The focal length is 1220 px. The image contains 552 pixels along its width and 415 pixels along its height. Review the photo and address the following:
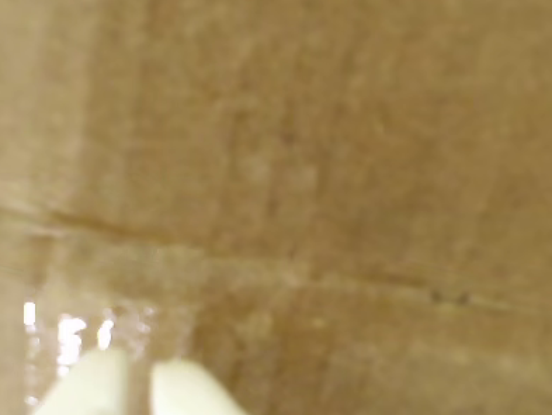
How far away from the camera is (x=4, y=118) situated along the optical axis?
90 mm

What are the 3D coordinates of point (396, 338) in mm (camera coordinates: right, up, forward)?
(10, -11, 98)

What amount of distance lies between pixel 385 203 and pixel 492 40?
0.015m

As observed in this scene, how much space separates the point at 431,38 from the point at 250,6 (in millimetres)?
14

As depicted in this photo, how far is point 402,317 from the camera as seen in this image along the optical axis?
9.8 cm

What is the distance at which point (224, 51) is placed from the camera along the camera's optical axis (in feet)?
0.291

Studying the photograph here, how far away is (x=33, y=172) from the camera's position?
0.091 metres

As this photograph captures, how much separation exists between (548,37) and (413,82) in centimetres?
1.1

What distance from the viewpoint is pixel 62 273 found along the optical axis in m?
0.094

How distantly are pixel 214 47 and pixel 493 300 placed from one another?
3.1 centimetres

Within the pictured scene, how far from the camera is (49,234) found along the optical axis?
0.305ft

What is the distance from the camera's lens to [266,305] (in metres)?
0.096

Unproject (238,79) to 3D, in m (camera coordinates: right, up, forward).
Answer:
(-0.003, 0.010, 0.090)

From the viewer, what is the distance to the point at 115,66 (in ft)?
0.291

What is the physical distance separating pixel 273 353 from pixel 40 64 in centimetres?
3.0

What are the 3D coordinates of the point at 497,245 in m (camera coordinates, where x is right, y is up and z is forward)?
(0.018, -0.003, 0.096)

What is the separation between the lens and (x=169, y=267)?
3.73 inches
